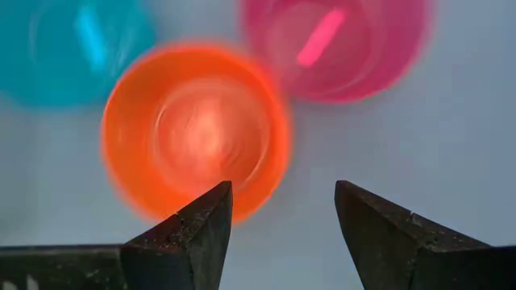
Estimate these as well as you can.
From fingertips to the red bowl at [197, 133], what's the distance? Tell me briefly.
The gap from the gripper tips to the red bowl at [197, 133] is around 11.7 cm.
